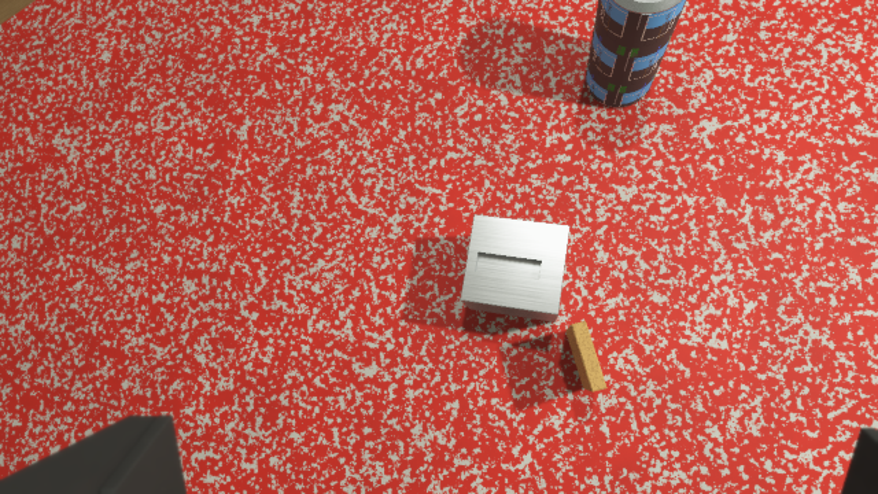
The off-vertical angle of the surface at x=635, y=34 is 0 degrees.
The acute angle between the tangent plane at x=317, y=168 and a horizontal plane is 0 degrees.
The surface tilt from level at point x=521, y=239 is 0 degrees.
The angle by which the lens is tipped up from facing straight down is 15 degrees.
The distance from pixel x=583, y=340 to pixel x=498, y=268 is 0.076 m.
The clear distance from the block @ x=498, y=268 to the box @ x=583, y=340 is 0.010 m.
